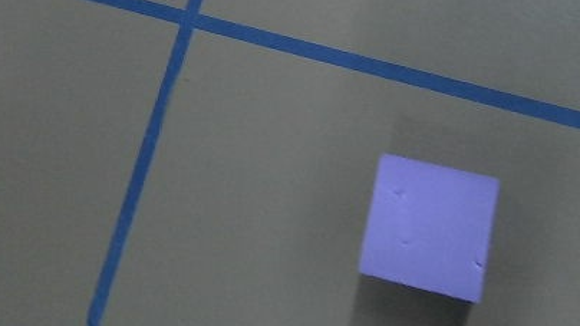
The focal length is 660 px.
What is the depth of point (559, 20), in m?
0.40
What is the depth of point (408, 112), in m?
0.40
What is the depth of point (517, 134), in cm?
39.2
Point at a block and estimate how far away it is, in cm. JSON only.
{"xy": [432, 211], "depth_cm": 33.3}
